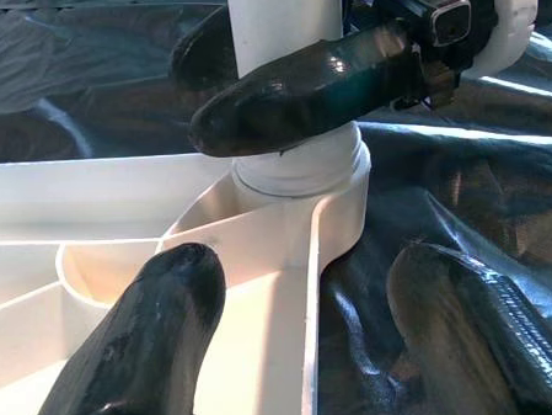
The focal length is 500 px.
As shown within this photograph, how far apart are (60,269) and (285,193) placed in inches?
2.90

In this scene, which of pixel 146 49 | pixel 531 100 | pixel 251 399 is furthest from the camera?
pixel 146 49

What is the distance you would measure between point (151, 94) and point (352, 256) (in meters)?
0.157

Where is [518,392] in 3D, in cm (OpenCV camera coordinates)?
(2.9, 2.2, 6.1)

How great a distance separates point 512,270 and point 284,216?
8.0 cm

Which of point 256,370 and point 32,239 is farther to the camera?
point 32,239

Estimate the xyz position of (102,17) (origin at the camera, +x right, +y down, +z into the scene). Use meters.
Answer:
(-0.136, -0.148, 0.390)

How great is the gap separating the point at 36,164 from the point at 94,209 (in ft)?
0.090

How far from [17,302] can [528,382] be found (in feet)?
0.437

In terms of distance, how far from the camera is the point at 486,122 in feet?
0.782

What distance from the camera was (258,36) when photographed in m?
0.146

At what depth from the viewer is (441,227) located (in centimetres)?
18.9

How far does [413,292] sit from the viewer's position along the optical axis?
0.303 ft

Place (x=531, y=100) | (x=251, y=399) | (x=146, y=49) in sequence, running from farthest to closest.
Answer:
(x=146, y=49) > (x=531, y=100) > (x=251, y=399)

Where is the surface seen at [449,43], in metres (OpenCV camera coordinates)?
(0.050, -0.047, 0.146)

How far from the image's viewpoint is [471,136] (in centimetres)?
23.0

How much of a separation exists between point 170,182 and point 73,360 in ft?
0.420

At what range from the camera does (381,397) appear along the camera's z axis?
0.448 feet

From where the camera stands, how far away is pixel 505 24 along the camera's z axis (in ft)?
0.489

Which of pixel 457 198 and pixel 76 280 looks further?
pixel 457 198

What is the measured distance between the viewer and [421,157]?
0.722 feet

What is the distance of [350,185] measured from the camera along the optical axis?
16.8cm

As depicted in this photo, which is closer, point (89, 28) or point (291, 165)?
point (291, 165)
